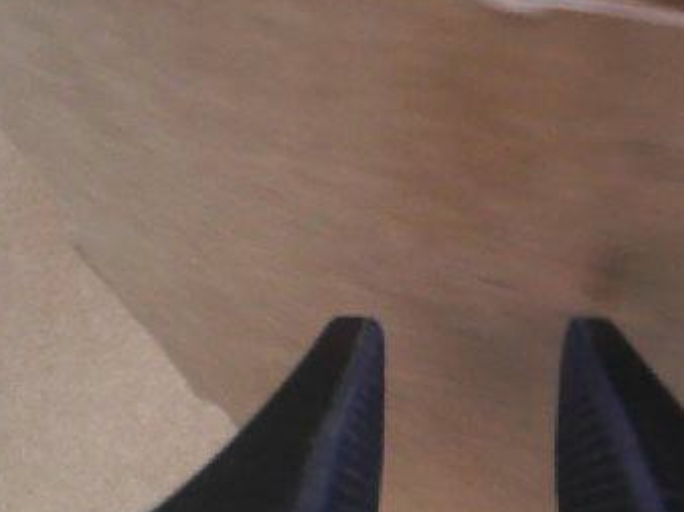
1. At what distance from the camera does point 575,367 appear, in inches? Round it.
4 inches
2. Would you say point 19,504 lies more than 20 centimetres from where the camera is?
yes
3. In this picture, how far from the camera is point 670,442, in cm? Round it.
9 centimetres
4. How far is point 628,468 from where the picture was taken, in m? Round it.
0.09 metres
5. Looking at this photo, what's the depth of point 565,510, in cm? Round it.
11 centimetres
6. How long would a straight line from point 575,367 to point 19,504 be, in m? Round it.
0.29 metres
